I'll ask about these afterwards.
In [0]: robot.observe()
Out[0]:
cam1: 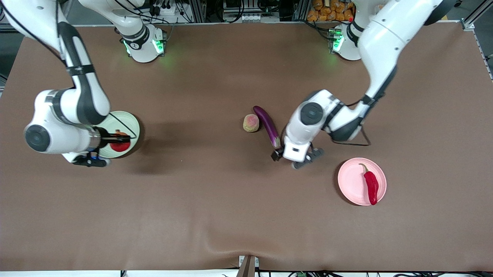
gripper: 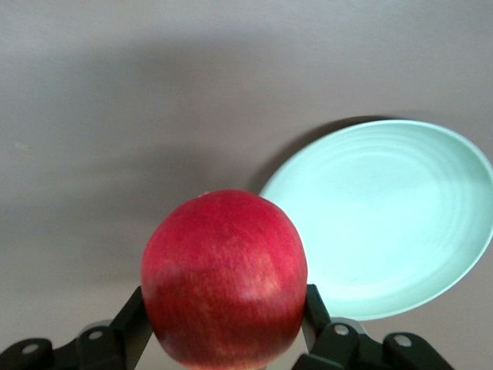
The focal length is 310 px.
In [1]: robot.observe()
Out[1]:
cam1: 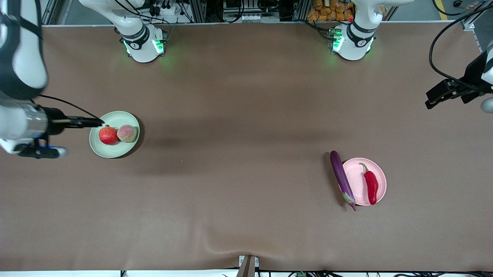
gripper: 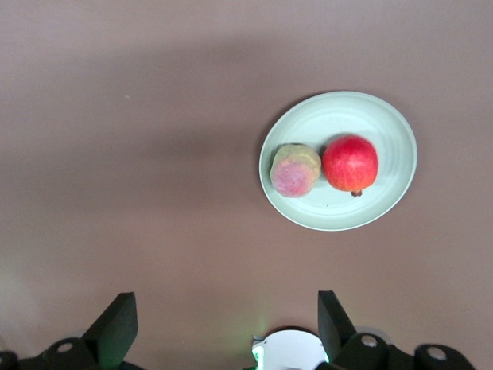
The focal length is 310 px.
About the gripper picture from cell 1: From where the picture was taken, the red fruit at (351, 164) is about 41.3 cm away.
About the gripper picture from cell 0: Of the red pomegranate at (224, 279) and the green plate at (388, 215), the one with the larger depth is the green plate.
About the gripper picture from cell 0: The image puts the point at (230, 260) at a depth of 11.2 cm.
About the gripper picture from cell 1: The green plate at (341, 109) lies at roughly 43.5 cm from the camera.
